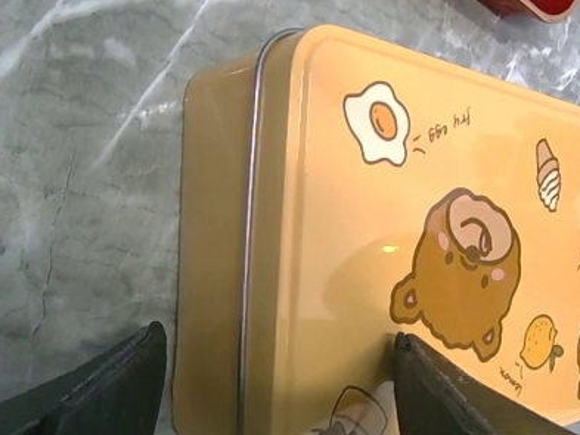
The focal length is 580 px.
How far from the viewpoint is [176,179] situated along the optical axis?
16.6cm

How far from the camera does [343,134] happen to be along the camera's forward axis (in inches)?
5.29

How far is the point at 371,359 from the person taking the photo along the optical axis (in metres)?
0.143

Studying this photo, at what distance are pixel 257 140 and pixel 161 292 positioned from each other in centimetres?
5.6

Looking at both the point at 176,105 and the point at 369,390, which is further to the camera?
the point at 176,105

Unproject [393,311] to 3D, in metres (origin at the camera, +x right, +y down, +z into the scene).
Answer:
(0.027, 0.024, 0.147)

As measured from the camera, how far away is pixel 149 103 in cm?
16.0

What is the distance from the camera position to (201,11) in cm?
17.0

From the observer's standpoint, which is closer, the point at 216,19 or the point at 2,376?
the point at 2,376

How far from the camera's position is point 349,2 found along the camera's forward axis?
20.3cm

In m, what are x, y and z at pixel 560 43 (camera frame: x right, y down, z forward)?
(0.131, -0.084, 0.285)

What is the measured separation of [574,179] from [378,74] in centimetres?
9.7

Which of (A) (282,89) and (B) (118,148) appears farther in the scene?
(B) (118,148)

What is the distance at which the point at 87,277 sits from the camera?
151 millimetres

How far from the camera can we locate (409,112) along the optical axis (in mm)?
147

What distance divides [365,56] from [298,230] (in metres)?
0.044

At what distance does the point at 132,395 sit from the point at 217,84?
0.260 ft

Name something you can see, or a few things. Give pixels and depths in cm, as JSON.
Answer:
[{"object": "lid", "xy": [452, 241], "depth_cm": 16.0}]
